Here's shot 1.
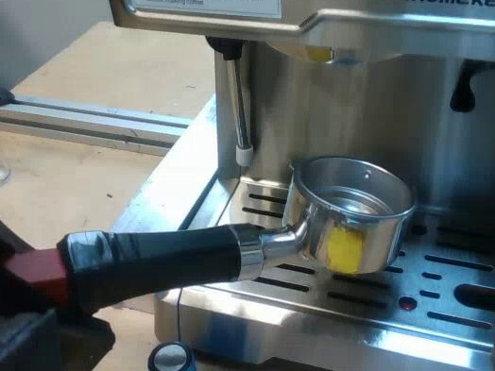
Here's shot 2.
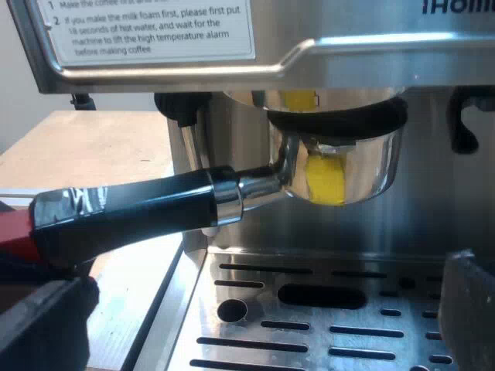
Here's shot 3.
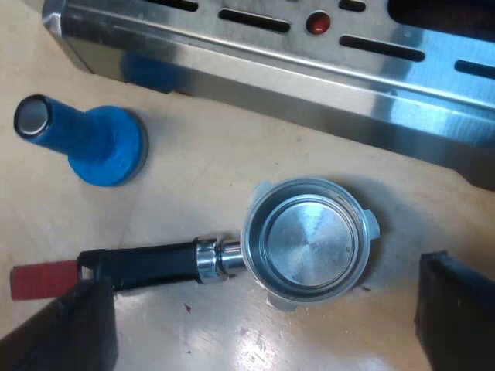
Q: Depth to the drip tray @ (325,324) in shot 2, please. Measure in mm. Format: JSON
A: {"answer_mm": 286}
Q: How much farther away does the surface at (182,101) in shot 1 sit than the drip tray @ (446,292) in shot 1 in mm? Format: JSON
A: {"answer_mm": 311}
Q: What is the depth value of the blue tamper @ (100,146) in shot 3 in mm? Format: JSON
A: {"answer_mm": 271}
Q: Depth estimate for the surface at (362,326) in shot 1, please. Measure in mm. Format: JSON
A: {"answer_mm": 342}
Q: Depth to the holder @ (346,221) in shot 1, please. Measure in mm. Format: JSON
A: {"answer_mm": 256}
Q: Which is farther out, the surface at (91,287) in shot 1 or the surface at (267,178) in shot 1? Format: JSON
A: {"answer": "surface at (267,178) in shot 1"}
